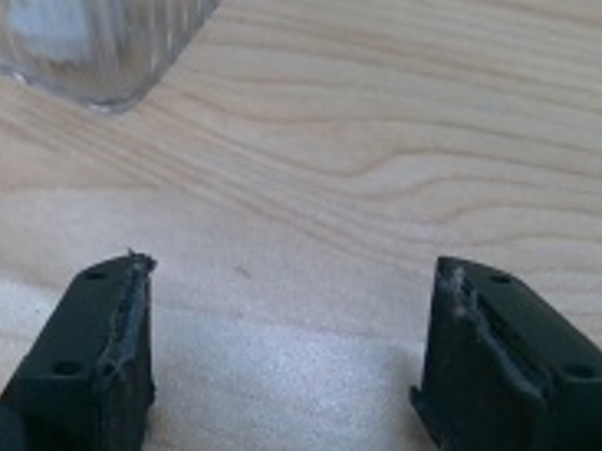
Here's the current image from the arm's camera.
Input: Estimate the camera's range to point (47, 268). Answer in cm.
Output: 11.8 cm
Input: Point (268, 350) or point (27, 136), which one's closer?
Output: point (268, 350)
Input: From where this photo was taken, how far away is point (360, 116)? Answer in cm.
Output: 14.1 cm
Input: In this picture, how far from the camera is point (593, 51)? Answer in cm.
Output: 15.5 cm
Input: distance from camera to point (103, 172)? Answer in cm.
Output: 13.0 cm
